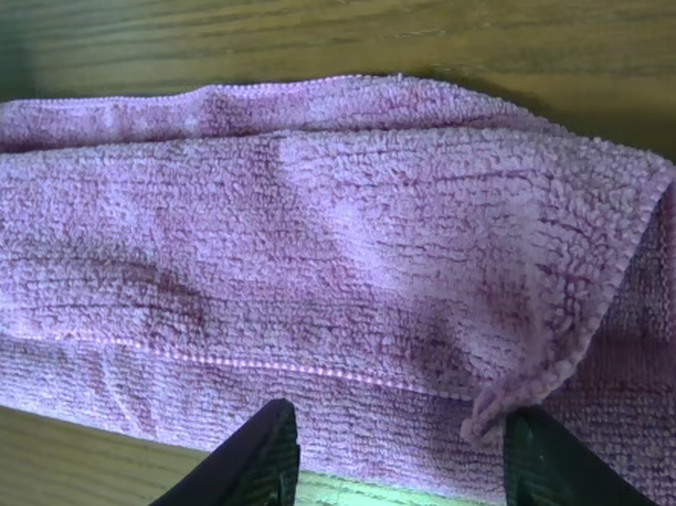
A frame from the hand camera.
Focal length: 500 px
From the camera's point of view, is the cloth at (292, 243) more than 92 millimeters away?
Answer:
Yes
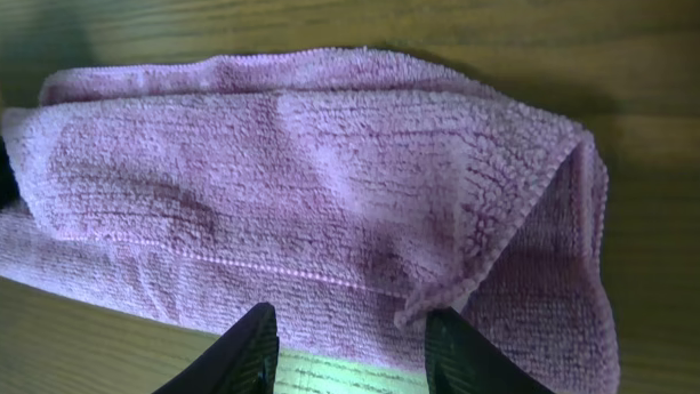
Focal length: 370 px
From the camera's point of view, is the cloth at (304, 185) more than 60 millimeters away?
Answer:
Yes
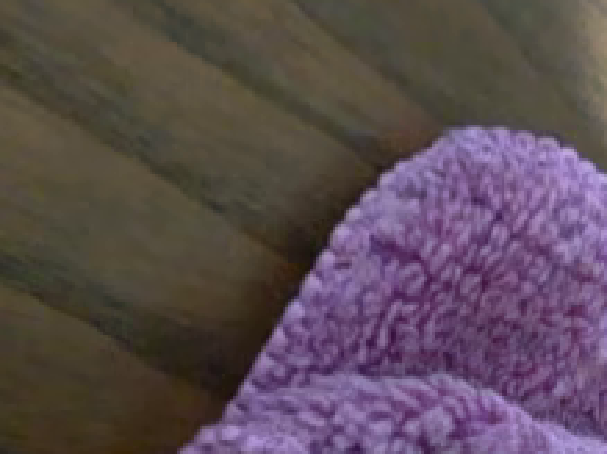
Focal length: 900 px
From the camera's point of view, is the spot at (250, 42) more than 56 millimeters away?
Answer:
Yes
